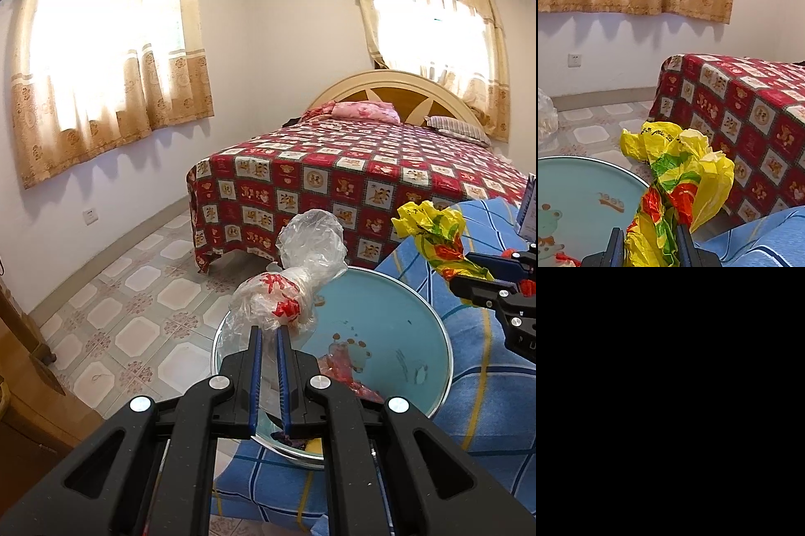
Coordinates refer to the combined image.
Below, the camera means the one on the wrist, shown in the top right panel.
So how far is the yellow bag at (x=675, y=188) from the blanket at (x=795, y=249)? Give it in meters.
0.15
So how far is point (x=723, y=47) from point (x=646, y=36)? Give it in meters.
0.77
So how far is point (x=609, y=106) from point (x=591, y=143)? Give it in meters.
0.52
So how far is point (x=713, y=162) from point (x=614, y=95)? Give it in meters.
1.79
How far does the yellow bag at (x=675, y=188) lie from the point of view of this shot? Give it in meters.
0.12
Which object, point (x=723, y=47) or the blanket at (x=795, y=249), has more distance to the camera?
point (x=723, y=47)
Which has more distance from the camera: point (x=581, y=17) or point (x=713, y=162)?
point (x=581, y=17)
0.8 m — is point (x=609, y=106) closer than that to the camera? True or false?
false
